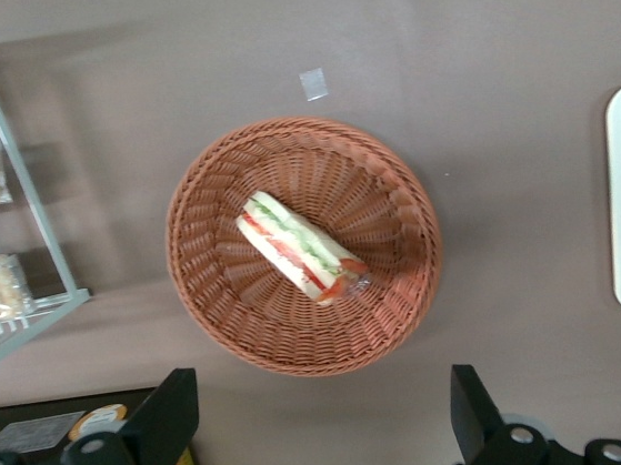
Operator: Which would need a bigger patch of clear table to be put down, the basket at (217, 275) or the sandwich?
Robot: The basket
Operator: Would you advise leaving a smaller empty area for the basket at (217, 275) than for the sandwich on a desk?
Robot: No
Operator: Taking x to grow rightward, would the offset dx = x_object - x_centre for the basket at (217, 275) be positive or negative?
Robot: Negative
